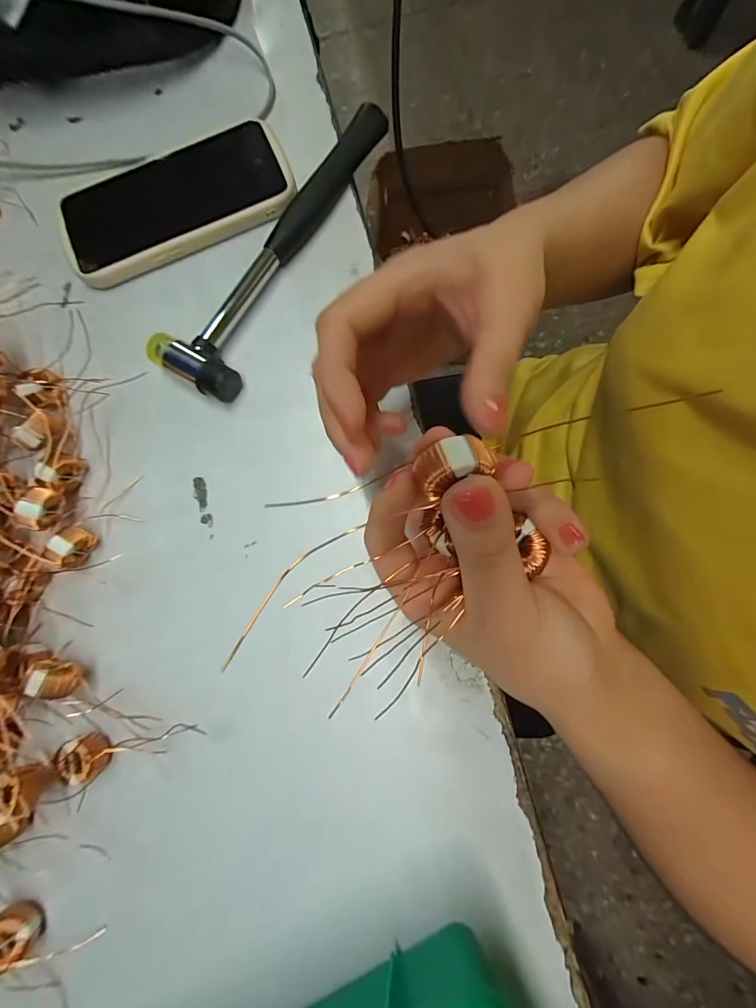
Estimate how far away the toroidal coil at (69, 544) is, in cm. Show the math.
Endpoints: (84, 526), (55, 566)
Real size ≈ 3.0 cm
Apparent size = √((84 − 55)² + (566 − 526)²) = 49 px
Focal length ≈ 390 px
Depth = focal length × real size / apparent size = 390 × 3.0 / 49 = 23.9 cm
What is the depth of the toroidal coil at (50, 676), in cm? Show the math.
Endpoints: (23, 677), (85, 681)
Real size ≈ 3.5 cm
Apparent size = √((85 − 23)² + (681 − 677)²) = 62 px
Depth = focal length × real size / apparent size = 390 × 3.5 / 62 = 22.0 cm
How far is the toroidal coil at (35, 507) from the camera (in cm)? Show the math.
Endpoints: (13, 508), (61, 507)
Real size ≈ 2.8 cm
Apparent size = √((61 − 13)² + (508 − 507)²) = 48 px
Depth = focal length × real size / apparent size = 390 × 2.8 / 48 = 22.8 cm
